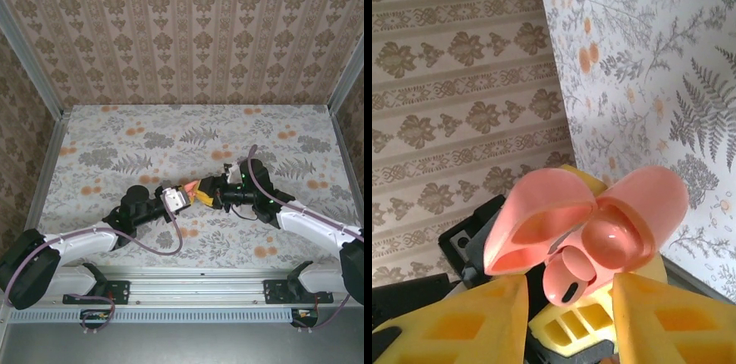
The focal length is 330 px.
Suppose you drive the end effector forward by 2 centimetres. Would you still come up short of the earbud at pixel (568, 277)? Reply YES or NO.
Answer: NO.
If I wanted my jaws lined up with the case at pixel (643, 206), how far would I slide sideways? Give it in cm.
Answer: Right by 1.8 centimetres.
Tell me whether the hand should shift up or down, as the wrist camera sees it, to point at the case at pixel (643, 206).
Answer: Up.
